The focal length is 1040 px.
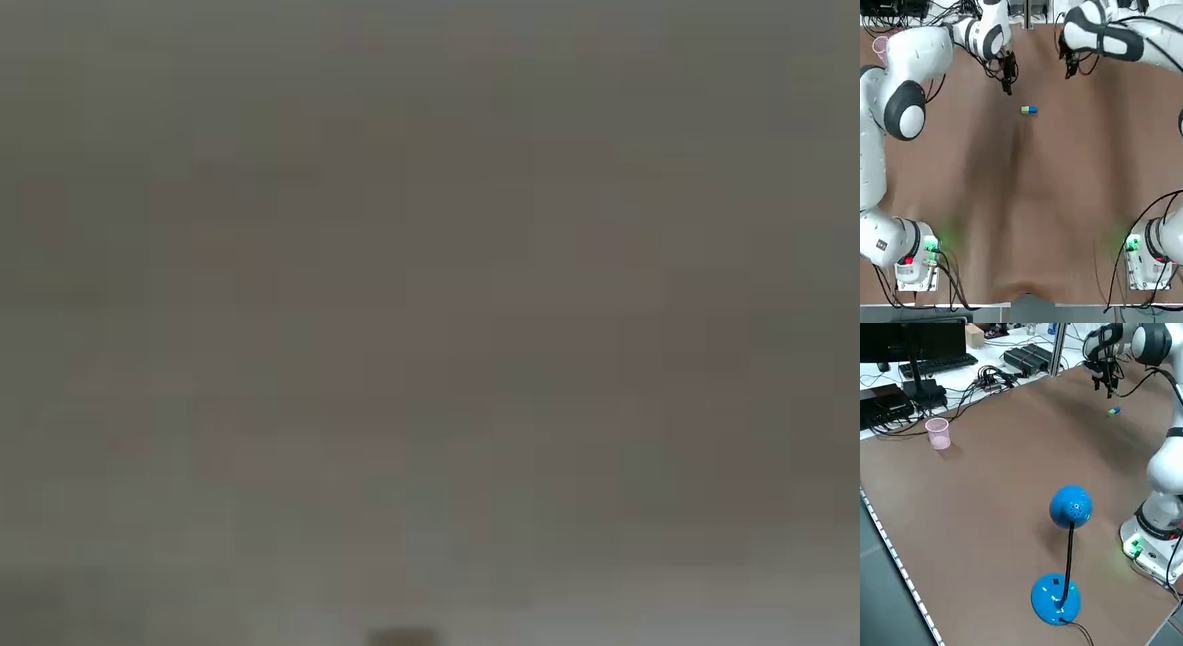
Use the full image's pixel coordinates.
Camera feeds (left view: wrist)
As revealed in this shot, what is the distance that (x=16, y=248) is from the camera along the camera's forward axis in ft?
0.838

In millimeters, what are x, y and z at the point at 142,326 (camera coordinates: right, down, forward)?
(-67, 2, 254)

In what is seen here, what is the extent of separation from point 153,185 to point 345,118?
0.155 feet

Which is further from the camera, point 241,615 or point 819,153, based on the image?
point 241,615

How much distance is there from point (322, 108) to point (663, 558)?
12.9cm

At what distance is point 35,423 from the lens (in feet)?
0.869

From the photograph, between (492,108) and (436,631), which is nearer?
(492,108)

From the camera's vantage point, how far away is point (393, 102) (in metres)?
0.231

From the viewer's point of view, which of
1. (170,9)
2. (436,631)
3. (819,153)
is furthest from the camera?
(436,631)

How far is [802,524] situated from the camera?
0.232 meters

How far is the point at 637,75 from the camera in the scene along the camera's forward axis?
22.0cm

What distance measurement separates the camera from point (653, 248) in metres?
0.227

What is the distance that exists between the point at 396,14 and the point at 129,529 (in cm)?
14.1

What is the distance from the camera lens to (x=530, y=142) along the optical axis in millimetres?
227

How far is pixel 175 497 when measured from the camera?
0.860 feet

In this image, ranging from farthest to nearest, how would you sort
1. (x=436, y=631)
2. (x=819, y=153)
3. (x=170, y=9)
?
(x=436, y=631), (x=170, y=9), (x=819, y=153)

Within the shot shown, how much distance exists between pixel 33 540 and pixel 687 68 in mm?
197

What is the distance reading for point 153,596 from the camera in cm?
27.0

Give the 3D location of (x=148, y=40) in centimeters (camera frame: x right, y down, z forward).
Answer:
(-6.0, -6.0, 23.9)

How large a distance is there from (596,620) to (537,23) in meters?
0.139

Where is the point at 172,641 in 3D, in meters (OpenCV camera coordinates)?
(-0.067, 0.084, 0.272)

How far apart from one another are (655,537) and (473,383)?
0.187 ft

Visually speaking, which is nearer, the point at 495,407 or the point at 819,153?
the point at 819,153
